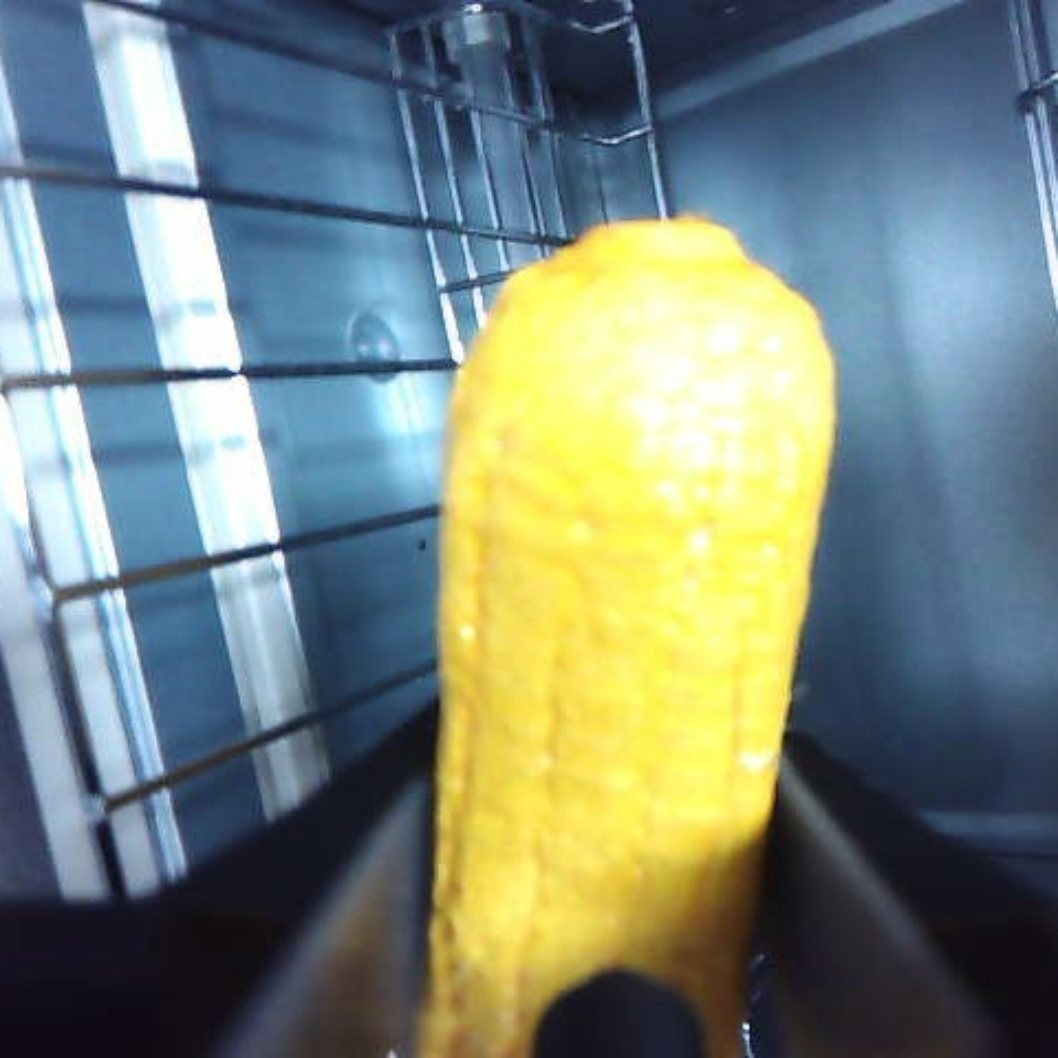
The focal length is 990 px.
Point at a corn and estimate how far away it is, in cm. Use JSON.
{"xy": [644, 395], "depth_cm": 9.3}
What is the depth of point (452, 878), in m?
0.107
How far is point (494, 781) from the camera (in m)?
0.104
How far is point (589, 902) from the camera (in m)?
0.105
